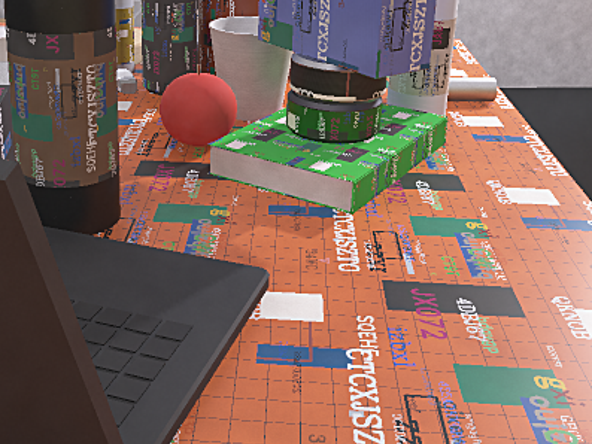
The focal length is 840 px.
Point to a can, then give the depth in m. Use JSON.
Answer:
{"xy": [333, 119], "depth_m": 0.710}

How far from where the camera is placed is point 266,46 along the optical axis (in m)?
0.813

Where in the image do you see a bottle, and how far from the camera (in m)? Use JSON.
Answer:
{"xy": [61, 36], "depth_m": 0.533}

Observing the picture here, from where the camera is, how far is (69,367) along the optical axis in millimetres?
298

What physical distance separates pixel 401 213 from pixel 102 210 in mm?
233

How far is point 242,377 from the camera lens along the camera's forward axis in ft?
1.513

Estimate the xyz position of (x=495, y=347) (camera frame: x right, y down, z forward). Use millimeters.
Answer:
(115, 72, 503)

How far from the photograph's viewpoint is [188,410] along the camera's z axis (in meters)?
0.426

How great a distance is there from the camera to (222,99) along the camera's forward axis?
751mm

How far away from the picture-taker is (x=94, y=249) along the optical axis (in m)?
0.558

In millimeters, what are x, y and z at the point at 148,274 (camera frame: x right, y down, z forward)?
(-94, 34, 531)

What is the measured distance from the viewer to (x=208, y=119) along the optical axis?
74.5 cm

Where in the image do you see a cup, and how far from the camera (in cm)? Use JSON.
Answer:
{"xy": [249, 66], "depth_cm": 82.2}

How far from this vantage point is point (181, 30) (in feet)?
2.919
